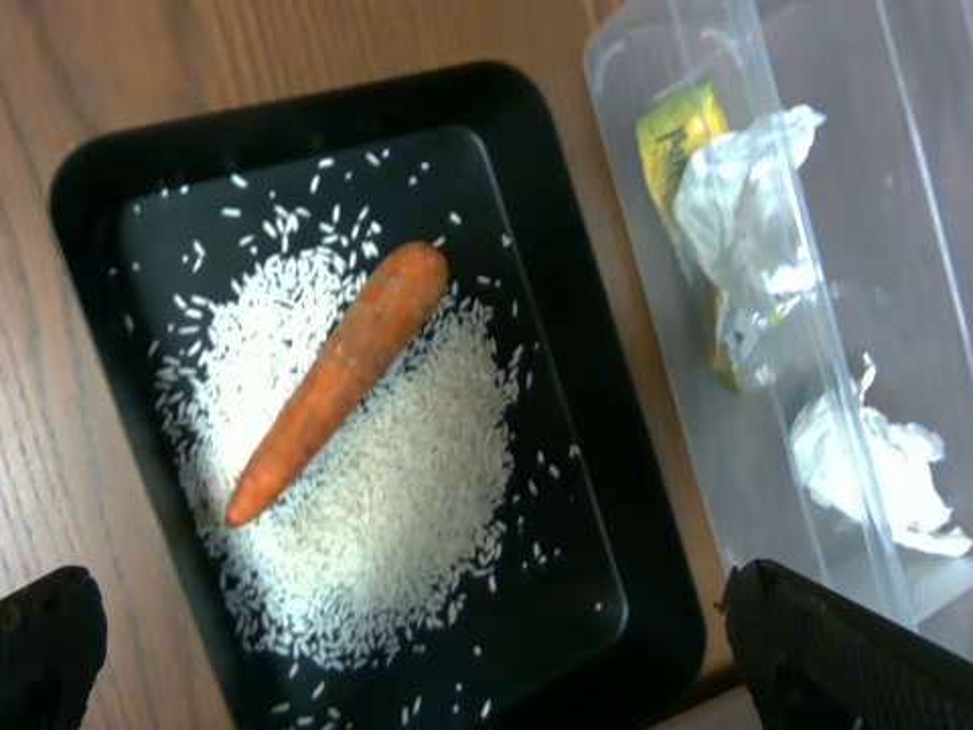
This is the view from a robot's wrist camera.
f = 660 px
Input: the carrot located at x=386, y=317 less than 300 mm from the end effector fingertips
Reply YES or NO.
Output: YES
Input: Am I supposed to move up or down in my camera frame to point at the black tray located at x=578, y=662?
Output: down
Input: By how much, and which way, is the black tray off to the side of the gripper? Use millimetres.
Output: 77 to the right
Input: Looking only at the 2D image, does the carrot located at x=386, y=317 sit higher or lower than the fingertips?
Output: higher
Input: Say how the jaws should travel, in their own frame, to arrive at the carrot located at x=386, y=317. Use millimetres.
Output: 9 to the left, then 21 down, then 160 forward
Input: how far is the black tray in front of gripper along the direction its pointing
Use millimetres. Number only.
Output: 139
